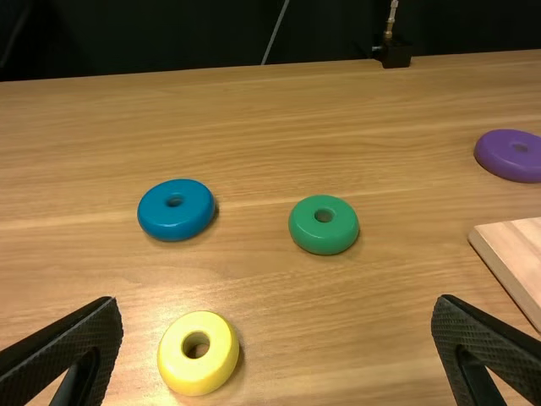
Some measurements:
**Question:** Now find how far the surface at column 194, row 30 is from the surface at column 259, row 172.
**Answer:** ~14.6 inches

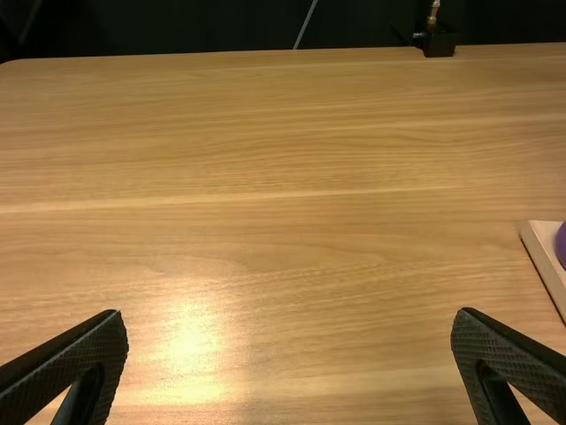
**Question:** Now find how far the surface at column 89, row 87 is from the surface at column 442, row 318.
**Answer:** ~19.9 inches

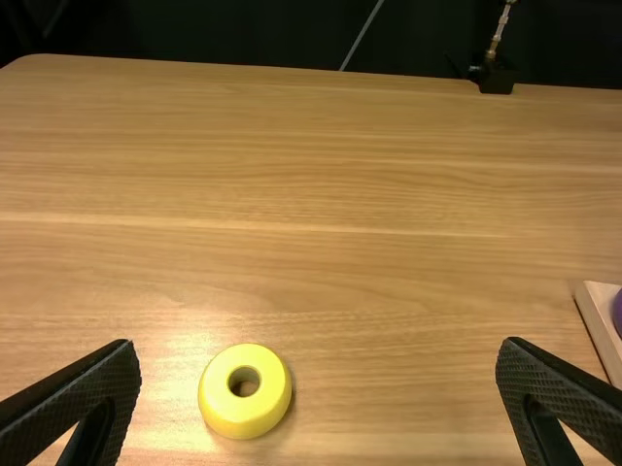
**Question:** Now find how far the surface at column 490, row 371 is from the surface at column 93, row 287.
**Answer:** ~10.2 inches

